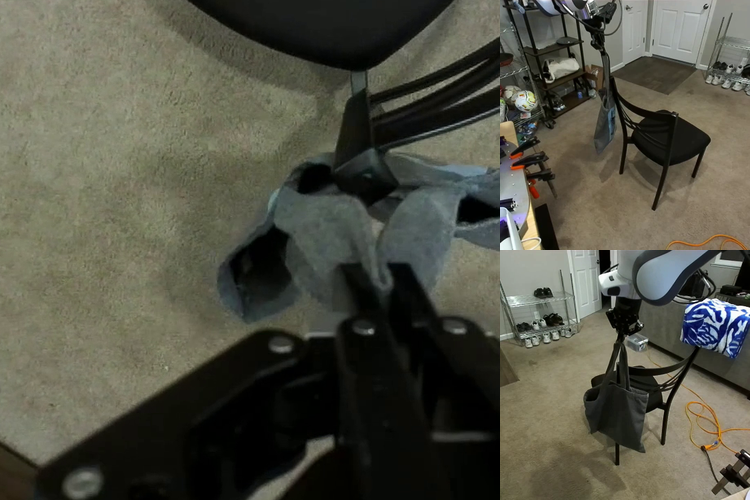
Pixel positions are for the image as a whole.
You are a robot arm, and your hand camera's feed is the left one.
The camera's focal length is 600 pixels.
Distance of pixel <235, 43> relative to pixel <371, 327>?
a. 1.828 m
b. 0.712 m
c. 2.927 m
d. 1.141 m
d
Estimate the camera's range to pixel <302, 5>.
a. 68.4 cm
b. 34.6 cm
a
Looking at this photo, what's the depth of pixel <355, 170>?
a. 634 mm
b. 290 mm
b
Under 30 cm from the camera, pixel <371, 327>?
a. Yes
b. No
a
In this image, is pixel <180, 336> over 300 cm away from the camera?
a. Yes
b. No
b
